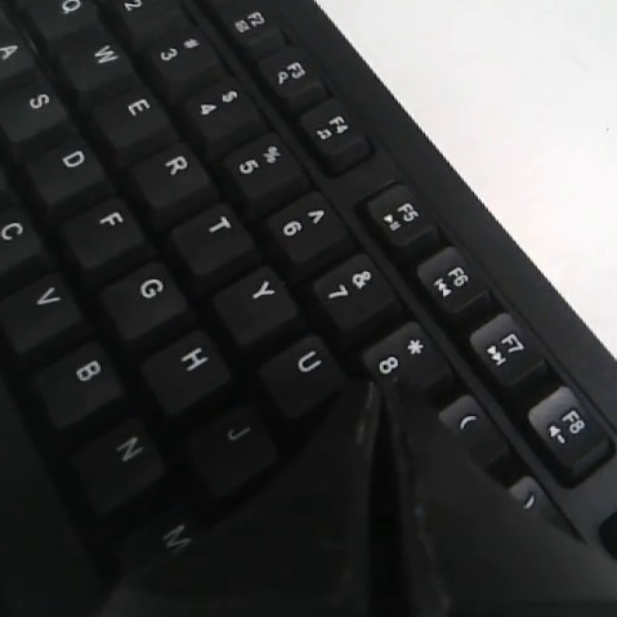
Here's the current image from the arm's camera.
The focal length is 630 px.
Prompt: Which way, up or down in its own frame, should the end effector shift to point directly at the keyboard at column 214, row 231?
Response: up

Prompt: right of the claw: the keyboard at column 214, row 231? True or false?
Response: false

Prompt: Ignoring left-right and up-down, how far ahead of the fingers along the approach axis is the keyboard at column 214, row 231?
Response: around 3 centimetres

